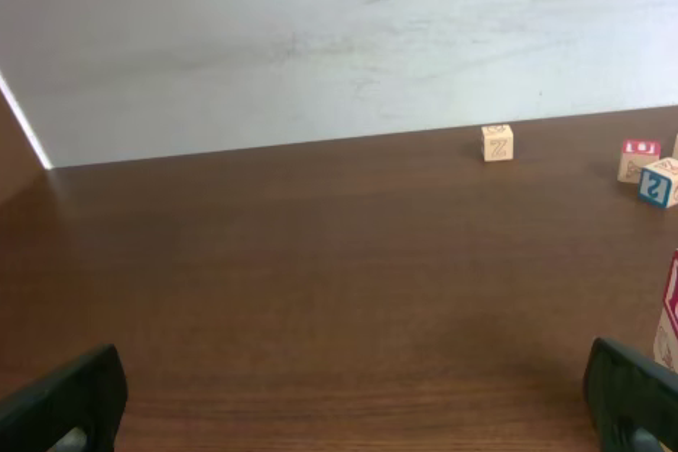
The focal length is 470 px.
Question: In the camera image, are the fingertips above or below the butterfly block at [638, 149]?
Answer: In the camera image, the fingertips are below the butterfly block at [638, 149].

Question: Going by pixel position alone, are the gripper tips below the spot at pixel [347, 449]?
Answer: No.

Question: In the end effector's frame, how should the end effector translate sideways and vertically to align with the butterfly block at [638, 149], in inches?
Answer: The gripper should go 10.2 inches to the right and 3.0 inches down.

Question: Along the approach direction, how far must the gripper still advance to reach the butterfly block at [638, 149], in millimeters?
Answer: 338 millimeters along the approach axis.

